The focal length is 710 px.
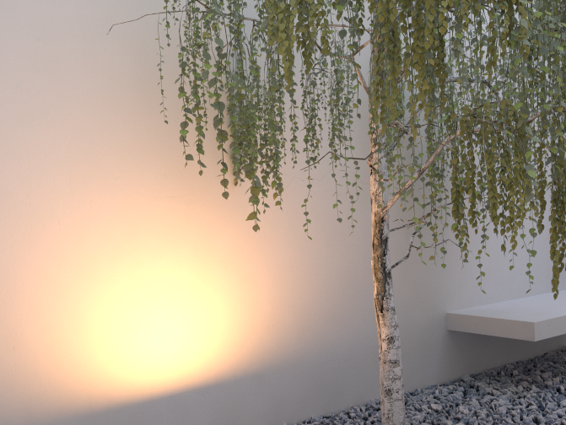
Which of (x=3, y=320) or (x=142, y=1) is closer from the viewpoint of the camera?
(x=3, y=320)

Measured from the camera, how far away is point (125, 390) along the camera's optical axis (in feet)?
10.4

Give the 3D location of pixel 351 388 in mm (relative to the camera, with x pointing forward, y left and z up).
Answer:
(3717, -367, -932)

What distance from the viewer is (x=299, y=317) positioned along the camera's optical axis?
3580mm

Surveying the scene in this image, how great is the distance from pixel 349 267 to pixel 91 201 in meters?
1.30

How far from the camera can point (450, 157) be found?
410cm

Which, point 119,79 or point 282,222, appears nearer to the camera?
point 119,79

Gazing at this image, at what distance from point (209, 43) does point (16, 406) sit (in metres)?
1.61

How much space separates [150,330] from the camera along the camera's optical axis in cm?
322

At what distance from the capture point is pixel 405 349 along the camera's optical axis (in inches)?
154

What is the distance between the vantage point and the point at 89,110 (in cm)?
315

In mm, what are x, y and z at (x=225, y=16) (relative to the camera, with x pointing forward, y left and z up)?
(3049, 231, 783)

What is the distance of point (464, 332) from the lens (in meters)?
4.12

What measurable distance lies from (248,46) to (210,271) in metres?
1.06

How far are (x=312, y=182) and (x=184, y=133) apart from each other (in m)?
0.90

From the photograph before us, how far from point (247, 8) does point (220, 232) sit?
1046 mm

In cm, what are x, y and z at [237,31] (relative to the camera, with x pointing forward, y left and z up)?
(301, 18, 72)

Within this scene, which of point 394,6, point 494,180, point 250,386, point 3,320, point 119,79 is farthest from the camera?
point 250,386

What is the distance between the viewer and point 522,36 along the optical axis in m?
2.13

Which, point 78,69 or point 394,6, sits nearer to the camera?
point 394,6

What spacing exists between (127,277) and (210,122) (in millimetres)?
774

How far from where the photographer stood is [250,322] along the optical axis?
11.3 ft

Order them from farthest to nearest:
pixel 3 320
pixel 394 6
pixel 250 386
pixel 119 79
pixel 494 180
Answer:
pixel 250 386, pixel 119 79, pixel 3 320, pixel 494 180, pixel 394 6
